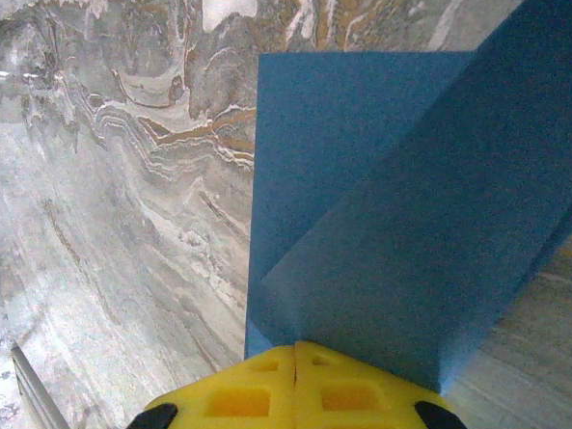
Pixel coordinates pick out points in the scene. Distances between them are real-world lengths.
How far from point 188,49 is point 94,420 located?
11.09 inches

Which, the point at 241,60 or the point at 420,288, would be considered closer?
the point at 420,288

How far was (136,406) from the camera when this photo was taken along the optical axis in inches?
7.74

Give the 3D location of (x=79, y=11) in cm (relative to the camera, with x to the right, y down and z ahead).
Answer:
(-8.4, -8.3, 15.4)

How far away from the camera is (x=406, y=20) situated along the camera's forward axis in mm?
61

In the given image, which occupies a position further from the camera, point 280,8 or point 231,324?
point 231,324

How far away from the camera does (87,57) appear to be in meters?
0.16

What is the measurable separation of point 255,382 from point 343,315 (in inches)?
0.91

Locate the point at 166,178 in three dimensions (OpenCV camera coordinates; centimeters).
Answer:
(-4.0, -1.2, 12.8)

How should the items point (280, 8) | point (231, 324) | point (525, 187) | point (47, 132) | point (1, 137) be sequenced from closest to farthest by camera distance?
1. point (525, 187)
2. point (280, 8)
3. point (231, 324)
4. point (47, 132)
5. point (1, 137)

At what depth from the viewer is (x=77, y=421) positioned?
1.037 feet

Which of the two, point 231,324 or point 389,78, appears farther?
point 231,324

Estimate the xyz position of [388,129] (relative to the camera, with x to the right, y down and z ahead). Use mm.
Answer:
(18, -15, 67)

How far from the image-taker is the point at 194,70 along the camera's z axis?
0.10 meters

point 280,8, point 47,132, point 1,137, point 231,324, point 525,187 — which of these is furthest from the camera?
point 1,137

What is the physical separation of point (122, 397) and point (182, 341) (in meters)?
0.10

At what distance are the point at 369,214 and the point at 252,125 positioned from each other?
0.04 meters

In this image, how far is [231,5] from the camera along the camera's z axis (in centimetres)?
9.0

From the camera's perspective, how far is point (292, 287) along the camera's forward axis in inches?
3.59

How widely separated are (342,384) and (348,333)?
0.01m

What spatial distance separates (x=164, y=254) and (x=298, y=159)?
0.08 metres

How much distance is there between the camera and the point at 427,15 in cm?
5.9

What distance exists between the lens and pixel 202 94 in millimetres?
105
